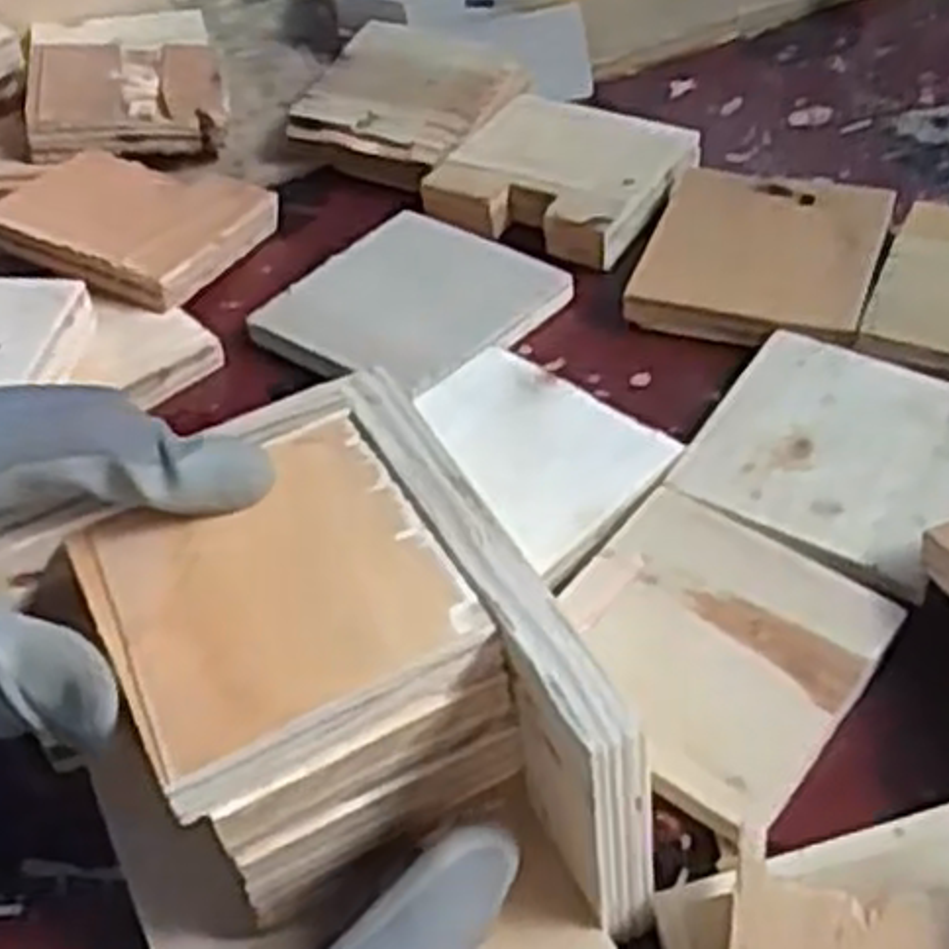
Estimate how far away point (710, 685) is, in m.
0.411
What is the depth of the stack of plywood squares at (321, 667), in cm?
35.8
